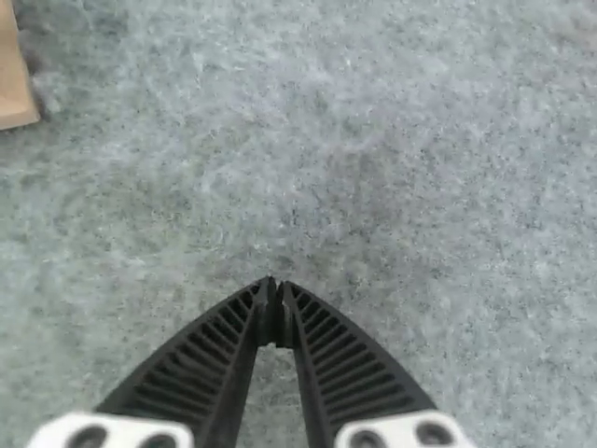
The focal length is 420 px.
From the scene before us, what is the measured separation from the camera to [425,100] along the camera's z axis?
0.627 feet

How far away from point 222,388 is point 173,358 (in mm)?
15

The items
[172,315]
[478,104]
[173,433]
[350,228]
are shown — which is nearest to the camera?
[173,433]

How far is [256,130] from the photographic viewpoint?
6.57 inches

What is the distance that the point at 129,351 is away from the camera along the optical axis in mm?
135

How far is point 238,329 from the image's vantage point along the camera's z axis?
0.367 feet

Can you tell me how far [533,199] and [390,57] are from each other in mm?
91

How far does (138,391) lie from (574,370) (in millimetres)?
168

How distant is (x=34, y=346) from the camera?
129mm

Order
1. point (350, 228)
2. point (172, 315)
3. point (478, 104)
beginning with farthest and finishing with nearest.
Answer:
point (478, 104)
point (350, 228)
point (172, 315)

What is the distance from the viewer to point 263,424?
0.137 metres

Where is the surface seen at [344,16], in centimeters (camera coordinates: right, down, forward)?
(1.7, -9.5, 19.4)

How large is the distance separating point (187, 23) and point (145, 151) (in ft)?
0.196

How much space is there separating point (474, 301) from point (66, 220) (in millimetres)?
153

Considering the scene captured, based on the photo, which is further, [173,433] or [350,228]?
[350,228]

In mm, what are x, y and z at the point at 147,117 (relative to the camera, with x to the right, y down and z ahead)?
(-60, -40, 158)

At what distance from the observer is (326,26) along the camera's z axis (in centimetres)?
19.0

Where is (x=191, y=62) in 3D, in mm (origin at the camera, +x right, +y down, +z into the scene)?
(-46, -65, 168)

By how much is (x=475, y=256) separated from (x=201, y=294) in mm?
111

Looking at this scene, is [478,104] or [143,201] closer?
[143,201]

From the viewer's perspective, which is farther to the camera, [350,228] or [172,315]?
[350,228]

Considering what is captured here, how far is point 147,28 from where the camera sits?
0.552ft

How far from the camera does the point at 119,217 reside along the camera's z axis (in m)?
0.145
